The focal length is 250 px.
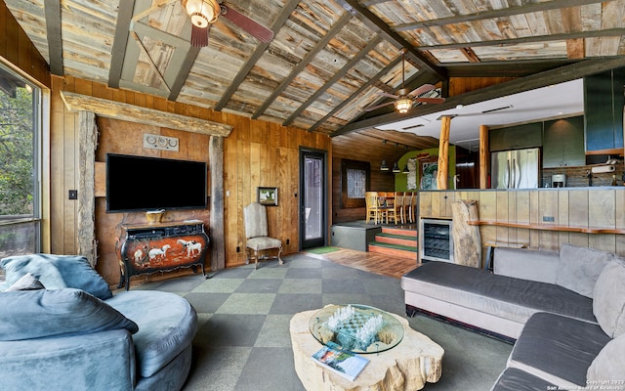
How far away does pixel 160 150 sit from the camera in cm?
396

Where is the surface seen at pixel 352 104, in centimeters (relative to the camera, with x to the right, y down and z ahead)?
(83, -191, 522)

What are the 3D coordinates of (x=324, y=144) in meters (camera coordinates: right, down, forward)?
(0.31, -1.29, 6.27)

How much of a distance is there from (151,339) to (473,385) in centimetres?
217

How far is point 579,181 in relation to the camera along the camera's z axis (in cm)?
547

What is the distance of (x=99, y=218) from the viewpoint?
3.45 m

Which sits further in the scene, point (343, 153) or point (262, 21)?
point (343, 153)

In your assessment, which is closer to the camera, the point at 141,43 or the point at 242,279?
the point at 141,43

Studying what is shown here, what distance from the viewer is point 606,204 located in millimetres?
2893

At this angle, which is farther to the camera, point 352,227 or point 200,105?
point 352,227

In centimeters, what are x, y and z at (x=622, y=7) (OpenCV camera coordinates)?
(281, -170, 225)

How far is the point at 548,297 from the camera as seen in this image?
2.06 m

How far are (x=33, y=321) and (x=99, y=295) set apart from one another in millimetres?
1007

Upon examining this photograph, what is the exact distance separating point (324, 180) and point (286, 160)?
1.22 m

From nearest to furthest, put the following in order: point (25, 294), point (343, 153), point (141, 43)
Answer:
point (25, 294), point (141, 43), point (343, 153)

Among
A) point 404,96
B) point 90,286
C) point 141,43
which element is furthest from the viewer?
point 404,96

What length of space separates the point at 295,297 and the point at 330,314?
1.23 metres

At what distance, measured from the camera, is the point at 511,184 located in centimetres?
607

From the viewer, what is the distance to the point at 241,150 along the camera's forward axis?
485 cm

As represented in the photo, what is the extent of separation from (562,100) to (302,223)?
205 inches

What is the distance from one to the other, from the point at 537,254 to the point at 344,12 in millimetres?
3524

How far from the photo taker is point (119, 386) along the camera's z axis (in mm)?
1398

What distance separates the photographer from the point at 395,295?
10.6 ft
